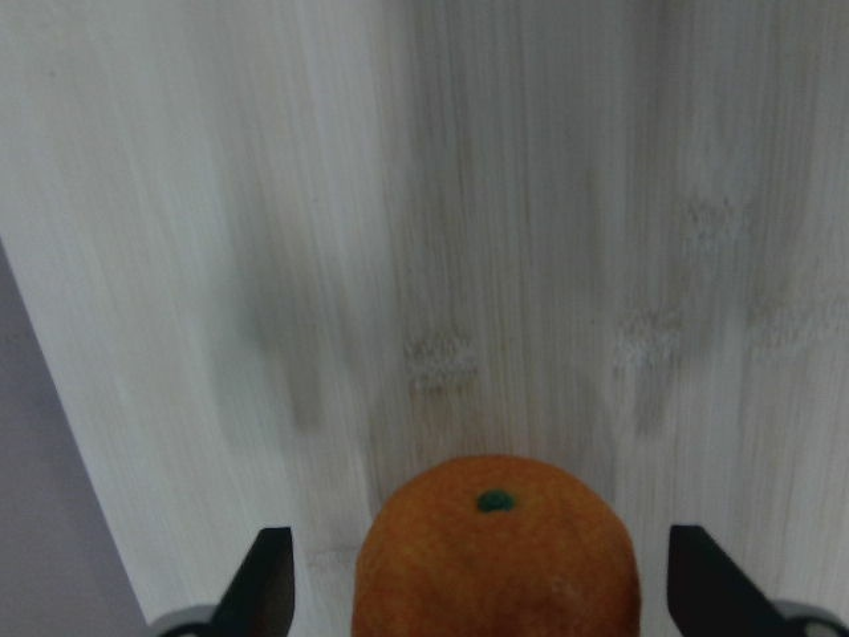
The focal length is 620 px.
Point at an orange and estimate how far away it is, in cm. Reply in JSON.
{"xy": [491, 544], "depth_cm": 13.5}
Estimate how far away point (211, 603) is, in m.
0.191
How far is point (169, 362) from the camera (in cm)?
16.2
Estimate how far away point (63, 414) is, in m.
0.175
